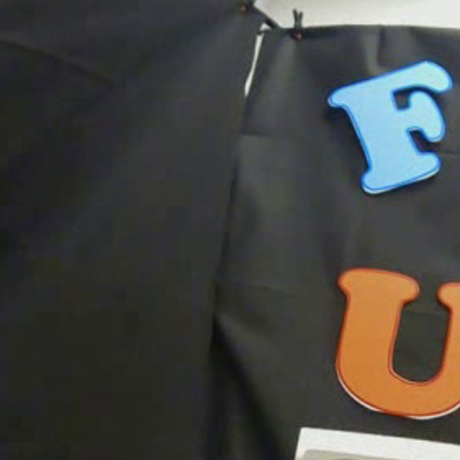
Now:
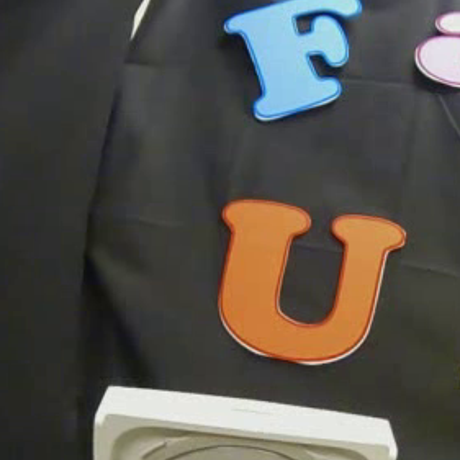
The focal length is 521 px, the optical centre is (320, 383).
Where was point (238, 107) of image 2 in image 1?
[347, 179]
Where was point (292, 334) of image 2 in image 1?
[403, 392]
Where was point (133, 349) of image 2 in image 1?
[256, 406]
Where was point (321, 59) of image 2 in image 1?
[420, 135]
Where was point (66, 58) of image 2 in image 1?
[187, 128]
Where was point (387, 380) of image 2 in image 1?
out of view
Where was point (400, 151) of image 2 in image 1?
out of view
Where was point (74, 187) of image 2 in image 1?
[200, 251]
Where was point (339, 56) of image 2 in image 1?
[436, 131]
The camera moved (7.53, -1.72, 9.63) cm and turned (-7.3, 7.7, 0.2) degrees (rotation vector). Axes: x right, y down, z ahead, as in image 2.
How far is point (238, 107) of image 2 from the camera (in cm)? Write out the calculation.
In image 1: (347, 179)
Lens distortion: too large to triangulate
Depth: about 84.7 cm
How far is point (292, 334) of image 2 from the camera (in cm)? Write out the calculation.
In image 1: (403, 392)
Lens distortion: too large to triangulate
Depth: about 88.8 cm
